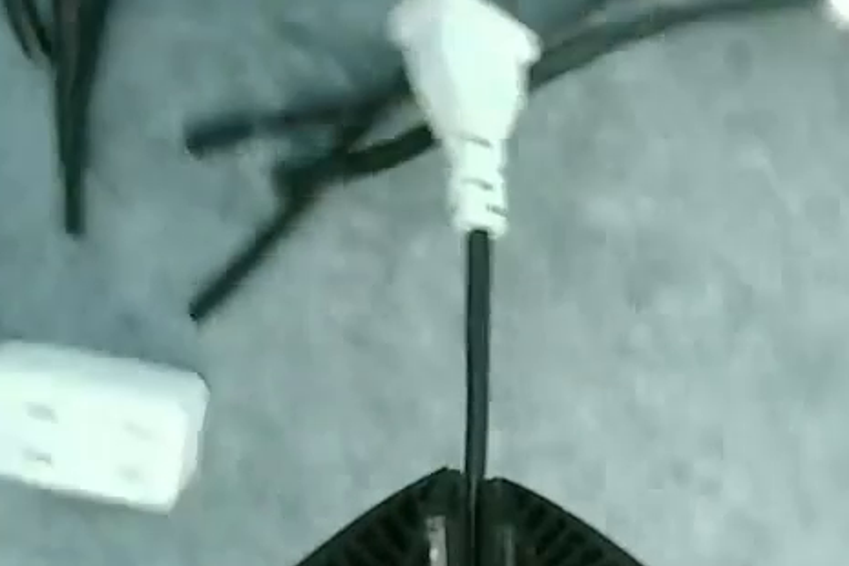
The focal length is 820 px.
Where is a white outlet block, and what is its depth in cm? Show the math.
Position in the image: (79, 422)
Edge pixels: (55, 490), (83, 349)
Size in the image = √((83 - 55)² + (490 - 349)²) = 144 px
Physical size ≈ 3.4 cm
Distance = focal length · physical size / size in the image = 820 · 3.4 / 144 = 19.4 cm
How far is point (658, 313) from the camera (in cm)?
19.5
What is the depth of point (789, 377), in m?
0.20
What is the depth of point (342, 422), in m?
0.21
